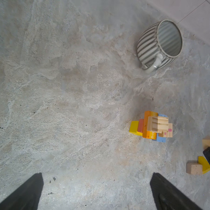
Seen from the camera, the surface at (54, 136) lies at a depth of 23.5 centimeters.
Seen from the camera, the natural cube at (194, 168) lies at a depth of 39.2 centimeters.
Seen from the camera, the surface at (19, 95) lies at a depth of 21.7 centimeters.
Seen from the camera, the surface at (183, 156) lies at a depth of 39.7 centimeters.
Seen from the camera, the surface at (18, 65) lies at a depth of 22.2 centimeters.
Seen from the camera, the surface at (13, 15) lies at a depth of 22.9 centimeters.
